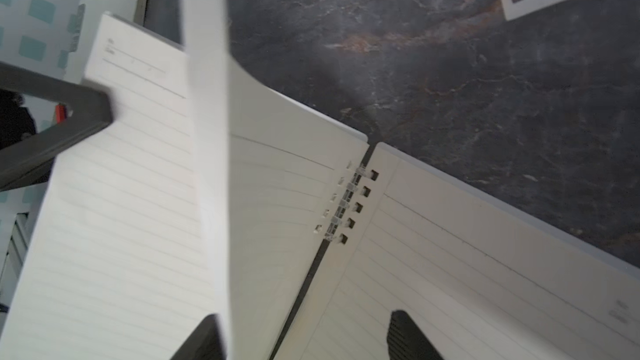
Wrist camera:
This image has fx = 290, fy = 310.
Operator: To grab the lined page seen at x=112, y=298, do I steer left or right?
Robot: The lined page seen at x=112, y=298? left.
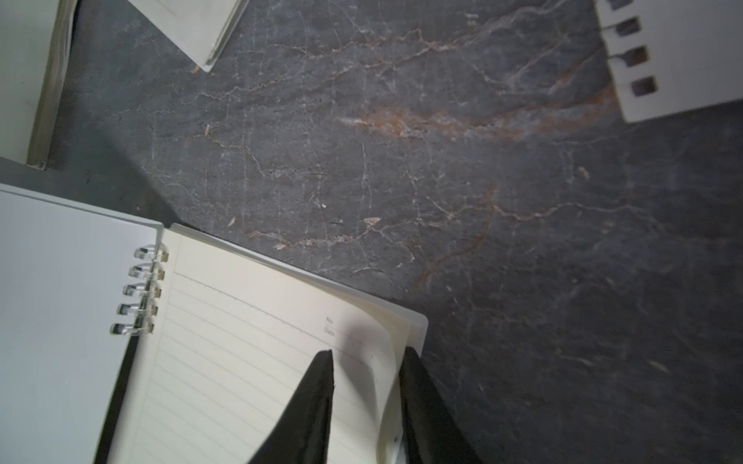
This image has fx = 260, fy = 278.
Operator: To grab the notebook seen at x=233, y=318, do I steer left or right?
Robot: The notebook seen at x=233, y=318? left.
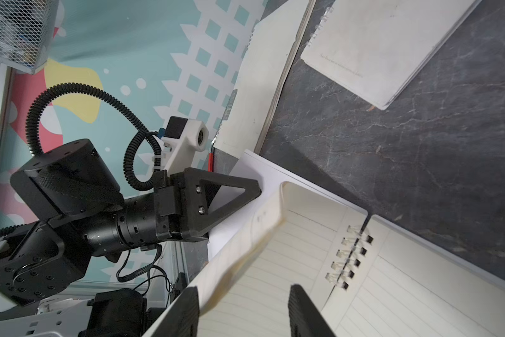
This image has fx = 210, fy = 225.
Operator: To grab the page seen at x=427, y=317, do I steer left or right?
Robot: The page seen at x=427, y=317? right.
